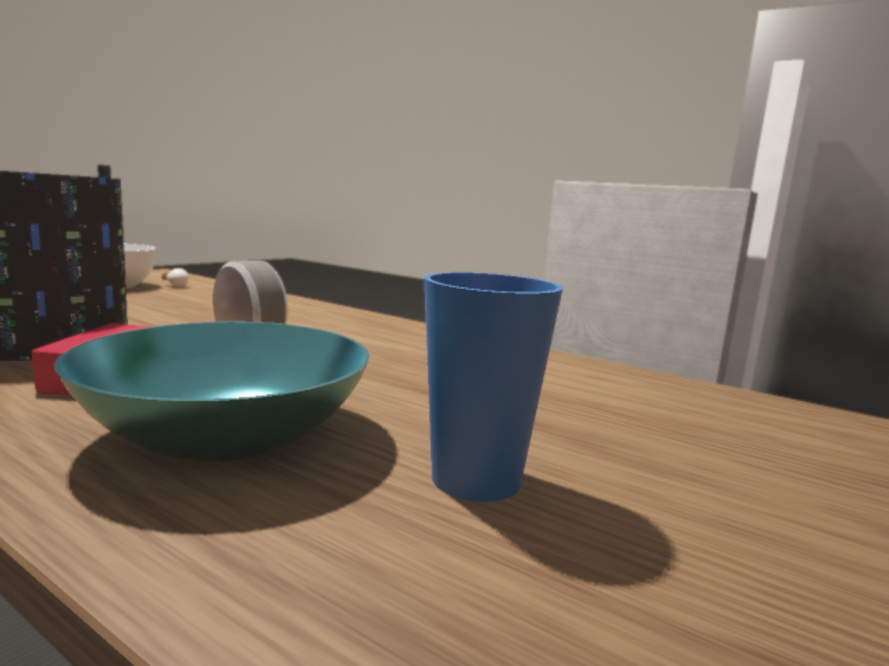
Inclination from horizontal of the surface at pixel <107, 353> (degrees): 67°
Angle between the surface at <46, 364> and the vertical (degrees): 0°
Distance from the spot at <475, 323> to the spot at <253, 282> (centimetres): 30.2 cm
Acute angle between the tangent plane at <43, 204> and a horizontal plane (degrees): 90°
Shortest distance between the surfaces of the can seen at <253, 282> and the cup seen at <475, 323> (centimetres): 24.0 cm
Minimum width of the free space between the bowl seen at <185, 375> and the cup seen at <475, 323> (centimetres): 4.3 cm
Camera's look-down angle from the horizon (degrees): 13°
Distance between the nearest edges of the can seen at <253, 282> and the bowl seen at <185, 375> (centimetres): 7.3 cm
